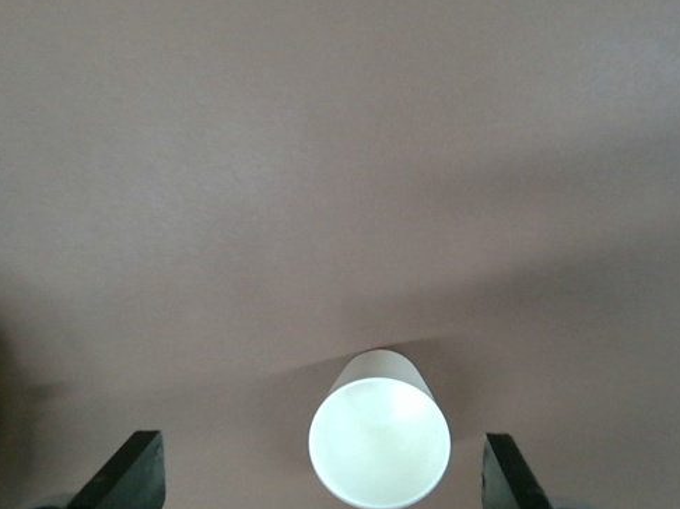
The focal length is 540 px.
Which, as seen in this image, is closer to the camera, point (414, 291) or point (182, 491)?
point (414, 291)

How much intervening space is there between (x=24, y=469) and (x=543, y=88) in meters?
0.453

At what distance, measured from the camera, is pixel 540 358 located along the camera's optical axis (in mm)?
364

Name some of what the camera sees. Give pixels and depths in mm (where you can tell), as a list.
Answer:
- white cup [379, 439]
- brown table [325, 126]: 355 mm

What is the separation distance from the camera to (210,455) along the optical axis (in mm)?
391

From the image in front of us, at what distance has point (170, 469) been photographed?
1.295 ft

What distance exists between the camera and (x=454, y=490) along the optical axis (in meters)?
0.382

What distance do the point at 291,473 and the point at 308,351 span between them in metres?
0.092

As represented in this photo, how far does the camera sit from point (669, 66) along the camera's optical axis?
13.15 inches

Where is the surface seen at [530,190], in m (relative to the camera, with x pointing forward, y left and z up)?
(0.350, -0.125, 0.042)

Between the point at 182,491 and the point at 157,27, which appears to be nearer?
the point at 157,27

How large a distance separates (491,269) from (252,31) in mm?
220

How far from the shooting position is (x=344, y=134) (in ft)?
1.163

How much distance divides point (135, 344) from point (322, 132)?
197mm

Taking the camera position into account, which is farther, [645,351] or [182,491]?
[182,491]

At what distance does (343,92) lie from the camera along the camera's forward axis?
1.151ft

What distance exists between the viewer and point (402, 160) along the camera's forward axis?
0.354 metres

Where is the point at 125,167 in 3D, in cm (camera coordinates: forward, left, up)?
(36.8, 14.4, 5.9)
